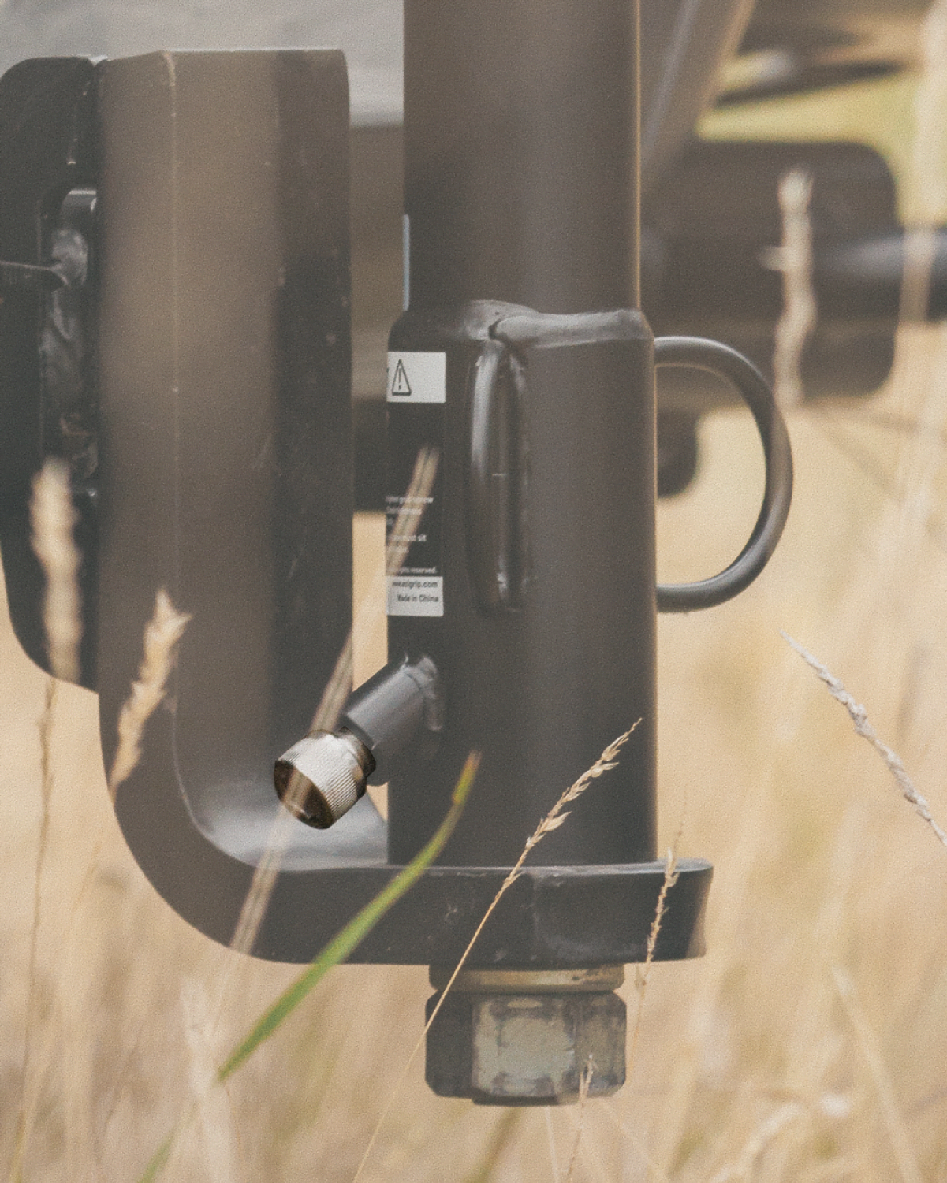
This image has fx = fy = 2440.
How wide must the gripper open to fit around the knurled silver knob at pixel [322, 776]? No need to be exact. around 20 millimetres
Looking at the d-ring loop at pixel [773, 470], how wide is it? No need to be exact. around 45 millimetres
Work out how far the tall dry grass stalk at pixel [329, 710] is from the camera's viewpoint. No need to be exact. around 653 millimetres
